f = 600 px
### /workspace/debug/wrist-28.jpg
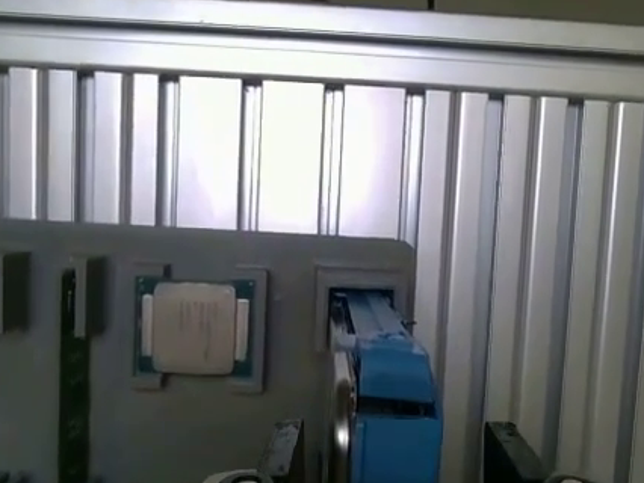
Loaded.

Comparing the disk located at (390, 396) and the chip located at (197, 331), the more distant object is the chip.
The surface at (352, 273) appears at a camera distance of 27 cm.
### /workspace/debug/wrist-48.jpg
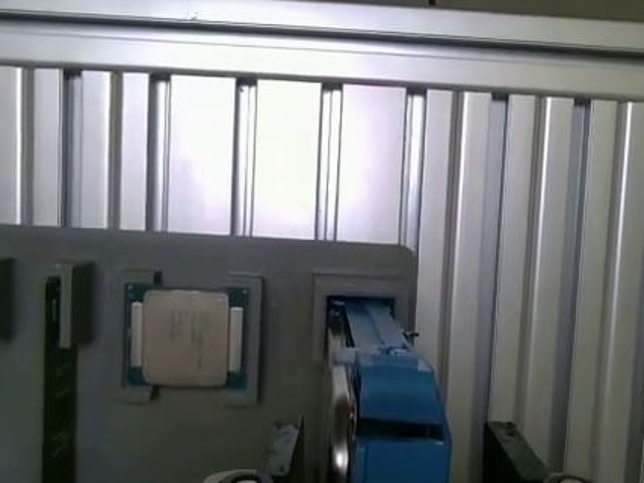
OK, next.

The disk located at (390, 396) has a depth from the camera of 13 cm.
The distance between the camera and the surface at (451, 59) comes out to 27 cm.
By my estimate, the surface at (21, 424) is 27 cm from the camera.
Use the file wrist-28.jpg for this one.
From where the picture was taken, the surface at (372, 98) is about 29 cm away.
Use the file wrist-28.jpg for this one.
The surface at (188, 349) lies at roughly 27 cm from the camera.
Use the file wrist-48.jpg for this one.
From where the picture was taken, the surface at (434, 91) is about 28 cm away.
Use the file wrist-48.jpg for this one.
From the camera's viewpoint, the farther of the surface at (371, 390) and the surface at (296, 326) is the surface at (296, 326).
